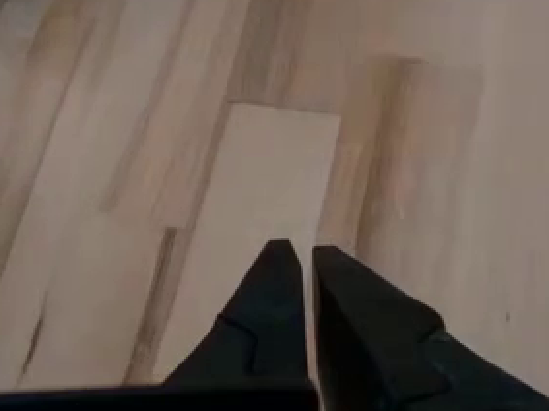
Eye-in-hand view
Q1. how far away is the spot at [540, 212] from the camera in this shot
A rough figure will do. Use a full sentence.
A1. The distance from the camera to the spot at [540, 212] is 20 centimetres.

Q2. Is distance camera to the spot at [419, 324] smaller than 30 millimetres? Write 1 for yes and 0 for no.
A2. 0

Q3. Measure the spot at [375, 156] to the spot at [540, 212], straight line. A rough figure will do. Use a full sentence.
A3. The vector from the spot at [375, 156] to the spot at [540, 212] has a length of 6 centimetres.

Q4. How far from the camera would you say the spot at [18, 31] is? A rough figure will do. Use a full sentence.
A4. The distance from the camera to the spot at [18, 31] is 27 centimetres.

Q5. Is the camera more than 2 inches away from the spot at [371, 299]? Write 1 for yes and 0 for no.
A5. 1

